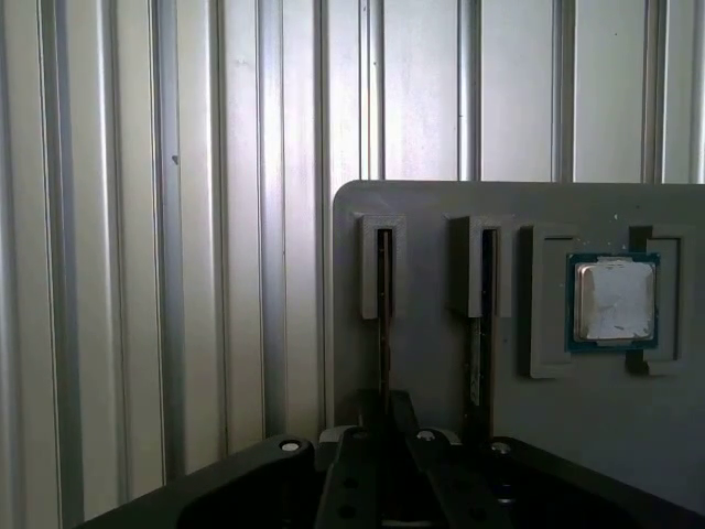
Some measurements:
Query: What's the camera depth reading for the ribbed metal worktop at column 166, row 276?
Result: Around 167 mm.
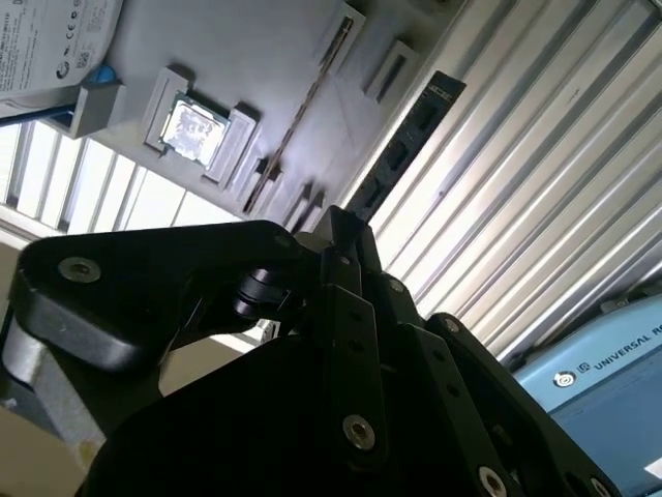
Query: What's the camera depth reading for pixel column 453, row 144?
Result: Around 278 mm.
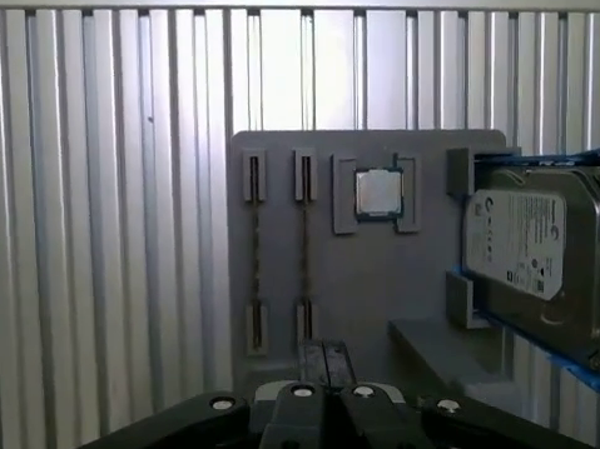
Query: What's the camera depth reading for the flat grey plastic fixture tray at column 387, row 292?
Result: Around 377 mm.
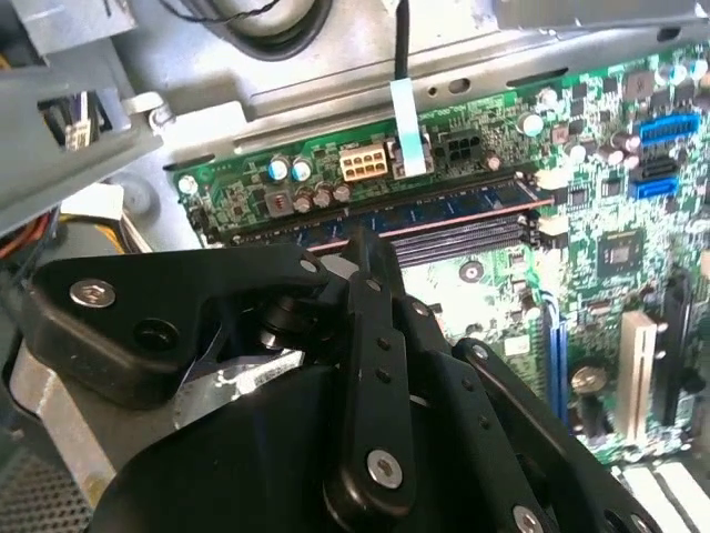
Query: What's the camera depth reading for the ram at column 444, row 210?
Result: Around 174 mm.
